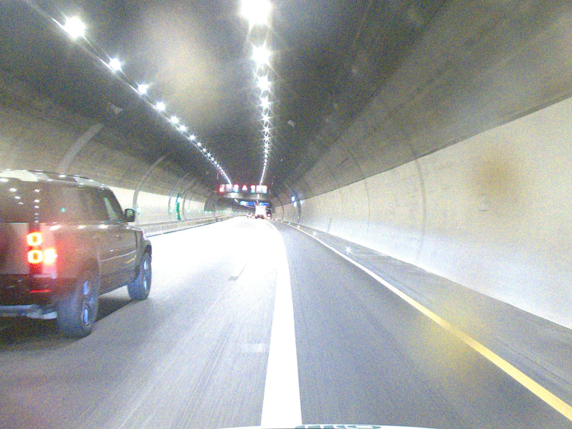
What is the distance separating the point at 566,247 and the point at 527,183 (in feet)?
5.50

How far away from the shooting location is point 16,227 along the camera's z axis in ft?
18.2

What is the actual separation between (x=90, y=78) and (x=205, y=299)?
18877 millimetres

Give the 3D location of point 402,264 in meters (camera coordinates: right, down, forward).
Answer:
(3.30, 1.34, 16.23)

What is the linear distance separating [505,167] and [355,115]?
1099cm

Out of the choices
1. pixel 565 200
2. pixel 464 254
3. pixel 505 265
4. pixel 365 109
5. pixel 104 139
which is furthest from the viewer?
pixel 104 139

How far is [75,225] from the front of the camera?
22.6 ft

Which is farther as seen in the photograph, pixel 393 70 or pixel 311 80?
pixel 311 80

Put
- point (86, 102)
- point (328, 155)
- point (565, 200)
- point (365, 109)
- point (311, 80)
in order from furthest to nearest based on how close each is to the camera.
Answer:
point (328, 155) > point (86, 102) > point (311, 80) > point (365, 109) > point (565, 200)

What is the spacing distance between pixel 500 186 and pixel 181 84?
2392 centimetres

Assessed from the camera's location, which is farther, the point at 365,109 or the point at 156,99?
the point at 156,99

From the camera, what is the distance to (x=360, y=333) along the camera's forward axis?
7314 mm

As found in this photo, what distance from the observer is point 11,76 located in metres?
21.8

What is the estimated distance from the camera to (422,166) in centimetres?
1624

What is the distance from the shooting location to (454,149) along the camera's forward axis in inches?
517

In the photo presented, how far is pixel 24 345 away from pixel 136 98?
27.9 metres

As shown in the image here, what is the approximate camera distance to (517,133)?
9619 millimetres

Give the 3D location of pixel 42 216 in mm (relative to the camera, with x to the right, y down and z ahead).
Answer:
(-2528, 21, 6078)

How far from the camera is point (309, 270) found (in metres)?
15.0

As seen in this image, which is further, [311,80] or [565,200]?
[311,80]

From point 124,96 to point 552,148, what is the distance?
26099 mm

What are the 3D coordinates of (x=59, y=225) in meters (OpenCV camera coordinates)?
(-2.62, 0.12, 6.77)

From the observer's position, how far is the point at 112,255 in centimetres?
785
